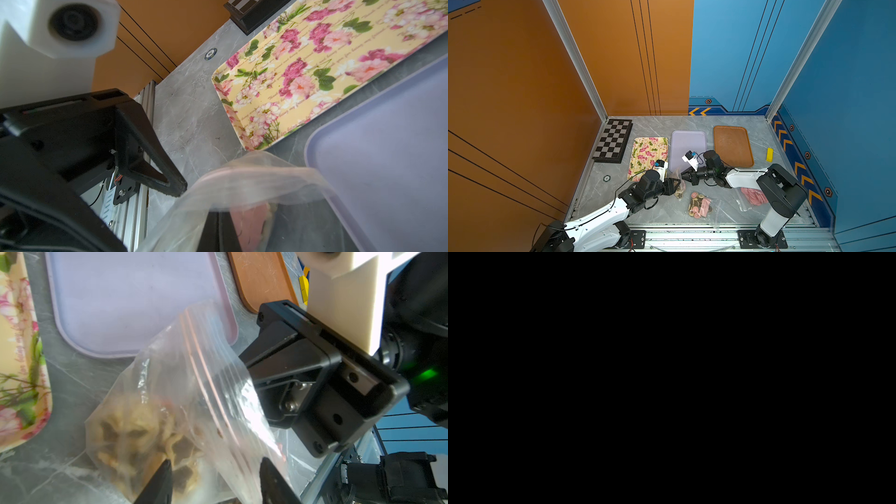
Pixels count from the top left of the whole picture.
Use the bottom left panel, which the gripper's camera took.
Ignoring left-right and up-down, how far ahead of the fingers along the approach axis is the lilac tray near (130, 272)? 17.6 cm more.
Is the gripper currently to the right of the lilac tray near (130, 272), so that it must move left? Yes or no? yes
